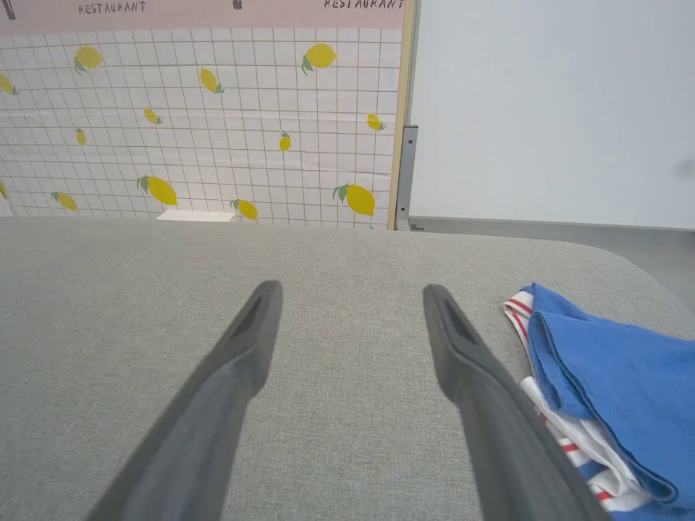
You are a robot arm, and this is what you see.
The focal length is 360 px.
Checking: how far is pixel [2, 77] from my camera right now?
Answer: approximately 83 cm
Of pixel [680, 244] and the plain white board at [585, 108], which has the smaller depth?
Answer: the plain white board at [585, 108]
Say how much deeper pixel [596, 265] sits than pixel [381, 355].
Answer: approximately 15 cm
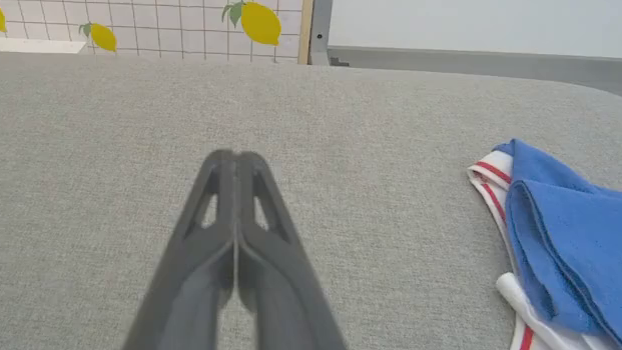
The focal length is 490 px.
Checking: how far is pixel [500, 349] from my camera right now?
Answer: approximately 27 cm
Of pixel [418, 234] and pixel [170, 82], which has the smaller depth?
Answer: pixel [418, 234]
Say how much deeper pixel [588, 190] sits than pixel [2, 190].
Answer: approximately 5 cm
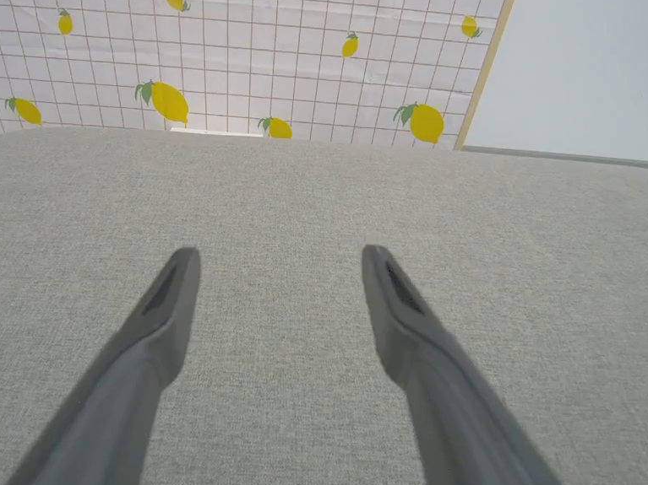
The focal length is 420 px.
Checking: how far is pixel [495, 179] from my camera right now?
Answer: approximately 40 cm
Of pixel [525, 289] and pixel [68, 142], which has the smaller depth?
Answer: pixel [525, 289]
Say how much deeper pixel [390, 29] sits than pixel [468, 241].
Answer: approximately 48 cm
